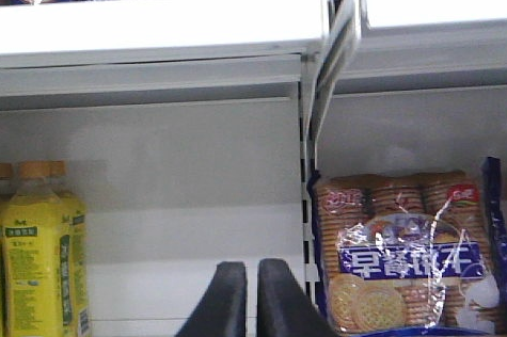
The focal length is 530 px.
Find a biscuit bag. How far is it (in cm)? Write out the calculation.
Position in the image: (409, 270)
Edges: (323, 274), (490, 248)
Size in the image = √((490 - 323)² + (274 - 248)²) = 169 px
Real size ≈ 17.1 cm
Depth = focal length × real size / size in the image = 530 × 17.1 / 169 = 53.6 cm
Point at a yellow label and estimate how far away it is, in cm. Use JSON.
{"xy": [33, 224], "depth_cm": 52.5}
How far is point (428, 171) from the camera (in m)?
0.61
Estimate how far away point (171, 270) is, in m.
0.64
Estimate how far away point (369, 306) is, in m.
0.53
